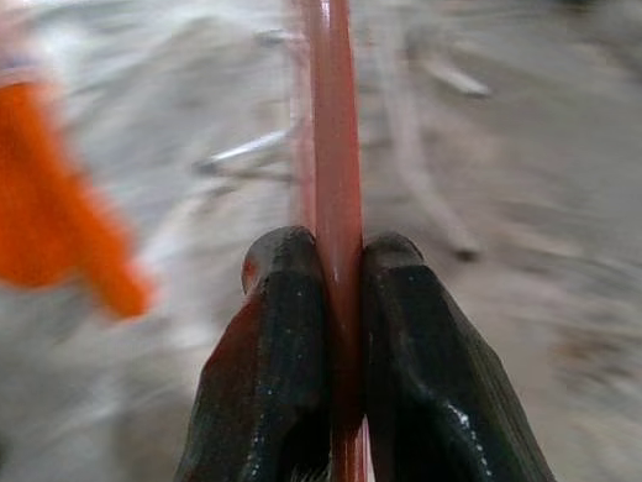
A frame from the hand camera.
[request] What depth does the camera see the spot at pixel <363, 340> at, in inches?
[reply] About 3.0 inches.
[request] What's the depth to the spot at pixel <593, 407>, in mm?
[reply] I'd estimate 881 millimeters.
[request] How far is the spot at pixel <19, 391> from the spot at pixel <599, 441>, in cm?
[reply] Approximately 96.3 centimeters.
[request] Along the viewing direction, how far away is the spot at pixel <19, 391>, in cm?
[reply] Its depth is about 81.3 centimeters.
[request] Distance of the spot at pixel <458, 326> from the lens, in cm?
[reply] Depth: 6.6 centimeters.
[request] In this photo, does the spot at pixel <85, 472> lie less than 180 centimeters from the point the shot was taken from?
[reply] yes
